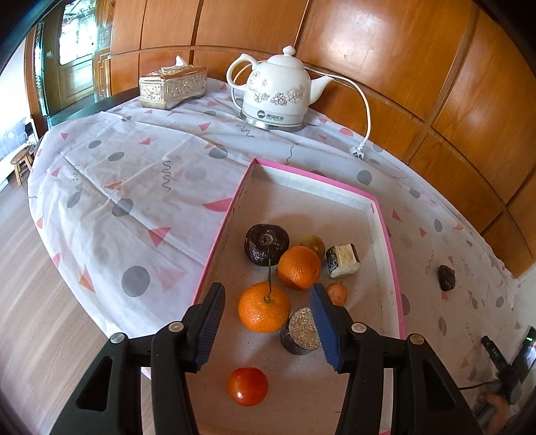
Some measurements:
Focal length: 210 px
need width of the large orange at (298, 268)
0.038 m
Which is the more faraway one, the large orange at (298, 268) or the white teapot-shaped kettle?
the white teapot-shaped kettle
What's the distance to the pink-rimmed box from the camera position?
0.126 m
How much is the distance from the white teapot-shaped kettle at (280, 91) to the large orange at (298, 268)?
0.353 m
